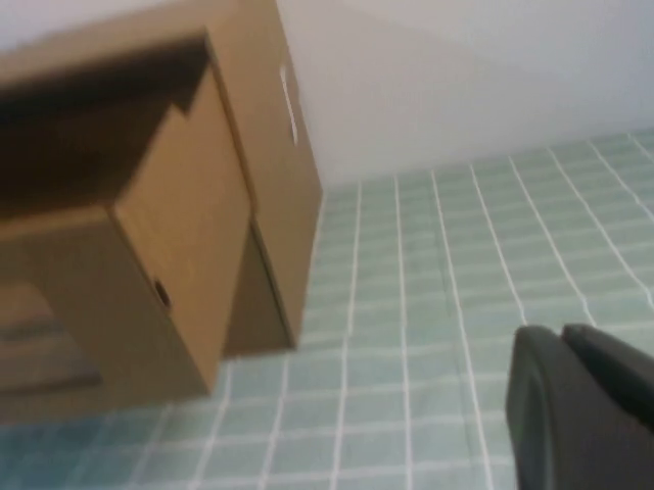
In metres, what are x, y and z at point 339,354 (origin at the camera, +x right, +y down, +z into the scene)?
(0.018, 0.086, 0.515)

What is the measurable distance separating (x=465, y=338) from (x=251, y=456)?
0.193m

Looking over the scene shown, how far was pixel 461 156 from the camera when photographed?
80.7 centimetres

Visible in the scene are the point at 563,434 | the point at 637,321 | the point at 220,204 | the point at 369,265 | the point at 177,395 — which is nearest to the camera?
the point at 563,434

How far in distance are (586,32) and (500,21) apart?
3.86 inches

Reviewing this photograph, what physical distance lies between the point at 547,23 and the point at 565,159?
0.521 ft

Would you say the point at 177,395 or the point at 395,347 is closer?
the point at 177,395

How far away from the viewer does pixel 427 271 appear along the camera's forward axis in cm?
60.2

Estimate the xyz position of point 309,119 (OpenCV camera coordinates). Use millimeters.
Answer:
(-12, -170, 790)

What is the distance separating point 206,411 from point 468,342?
21.4 cm

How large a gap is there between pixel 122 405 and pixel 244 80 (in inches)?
10.96

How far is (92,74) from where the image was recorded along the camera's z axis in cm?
43.5

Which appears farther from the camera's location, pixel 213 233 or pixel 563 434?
pixel 213 233

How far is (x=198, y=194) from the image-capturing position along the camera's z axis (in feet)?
1.126

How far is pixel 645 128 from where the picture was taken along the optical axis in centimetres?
76.8

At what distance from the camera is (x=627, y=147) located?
73.8 centimetres

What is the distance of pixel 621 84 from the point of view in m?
0.738

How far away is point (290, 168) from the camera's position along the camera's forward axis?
0.632m

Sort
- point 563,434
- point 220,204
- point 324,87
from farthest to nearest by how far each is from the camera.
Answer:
point 324,87 > point 220,204 > point 563,434

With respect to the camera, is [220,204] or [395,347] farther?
[395,347]

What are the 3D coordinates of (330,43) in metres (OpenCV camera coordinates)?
(0.014, -0.247, 0.733)

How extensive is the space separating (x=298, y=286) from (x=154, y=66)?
0.240 metres

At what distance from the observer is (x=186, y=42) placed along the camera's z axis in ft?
1.333
